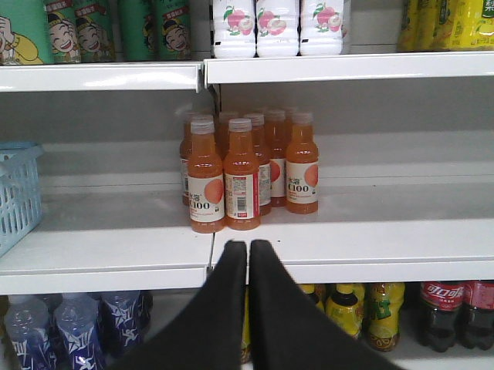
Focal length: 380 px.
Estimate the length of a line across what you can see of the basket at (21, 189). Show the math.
Physical size ≈ 18.1 cm
Edges: (21, 142), (21, 238)
Apparent size = 238 - 142 = 96 px
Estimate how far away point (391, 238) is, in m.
0.644
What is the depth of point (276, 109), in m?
0.851
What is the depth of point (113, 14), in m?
0.787
